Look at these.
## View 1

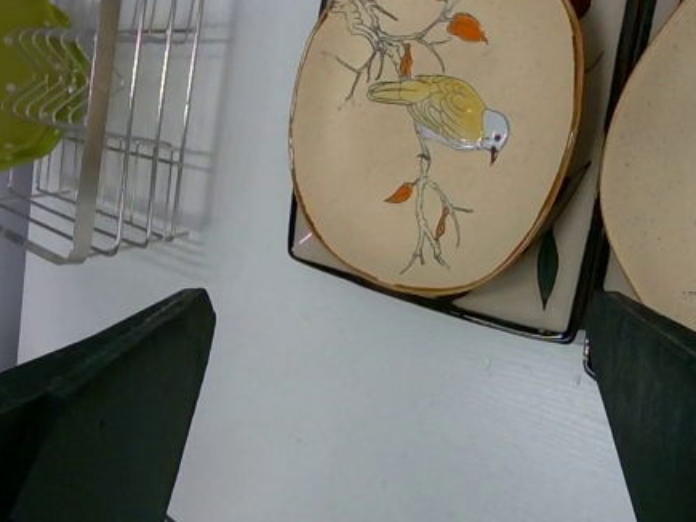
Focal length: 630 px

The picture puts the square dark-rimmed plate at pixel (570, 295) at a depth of thirty-one centimetres.
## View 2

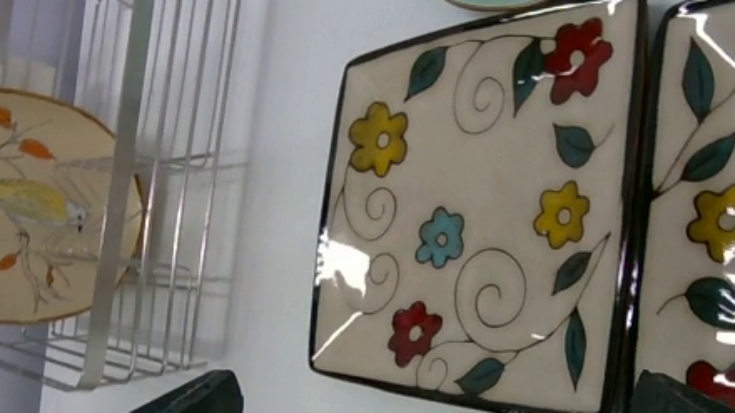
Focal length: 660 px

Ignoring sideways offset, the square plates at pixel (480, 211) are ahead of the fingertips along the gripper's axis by nineteen centimetres.
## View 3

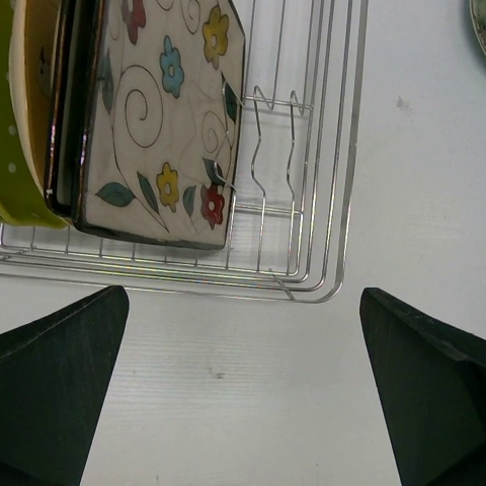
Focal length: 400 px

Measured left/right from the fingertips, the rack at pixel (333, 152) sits nine centimetres right.
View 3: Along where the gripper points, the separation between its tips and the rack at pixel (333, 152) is twenty-seven centimetres.
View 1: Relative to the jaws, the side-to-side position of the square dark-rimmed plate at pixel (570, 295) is eight centimetres right.
